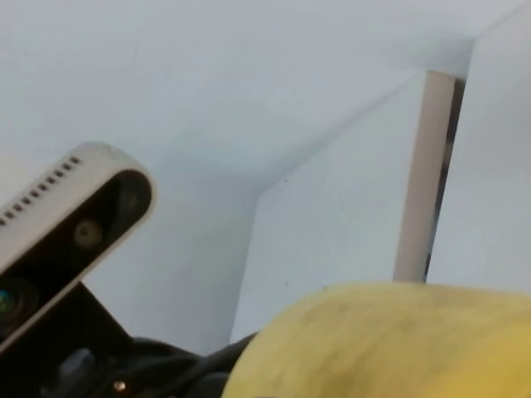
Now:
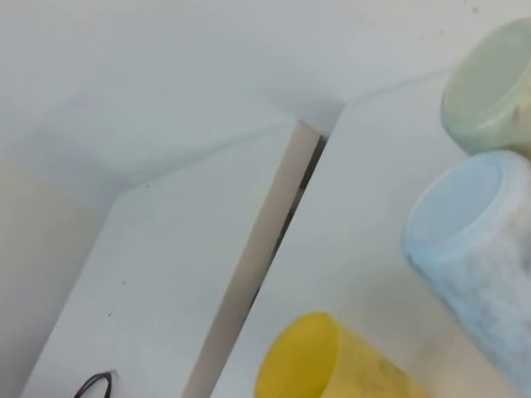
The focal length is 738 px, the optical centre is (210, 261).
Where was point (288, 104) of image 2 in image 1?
[413, 55]
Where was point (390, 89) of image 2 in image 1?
[523, 6]
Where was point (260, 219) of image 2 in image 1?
[413, 183]
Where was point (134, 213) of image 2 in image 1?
[281, 210]
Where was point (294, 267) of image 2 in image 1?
[466, 226]
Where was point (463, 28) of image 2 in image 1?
out of view
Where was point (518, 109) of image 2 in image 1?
out of view
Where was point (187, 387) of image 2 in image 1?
hidden
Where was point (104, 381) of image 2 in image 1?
hidden
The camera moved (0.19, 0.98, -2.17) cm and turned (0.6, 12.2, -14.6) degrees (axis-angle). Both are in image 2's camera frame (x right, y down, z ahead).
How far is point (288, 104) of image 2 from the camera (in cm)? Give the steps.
In image 1: (413, 55)
Lens distortion: small
Without the rotation = (413, 55) rotated by (-0.6, -12.2, 14.6) degrees = (294, 107)
Shift in x = 294 - 288 = 6 px, too small to triangulate
Depth by eye ≈ 84.6 cm
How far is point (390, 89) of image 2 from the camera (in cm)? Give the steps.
In image 1: (523, 6)
Lens distortion: small
Without the rotation = (523, 6) rotated by (-0.6, -12.2, 14.6) degrees = (399, 94)
Shift in x = 399 - 390 = 9 px, too small to triangulate
Depth by eye ≈ 72.1 cm
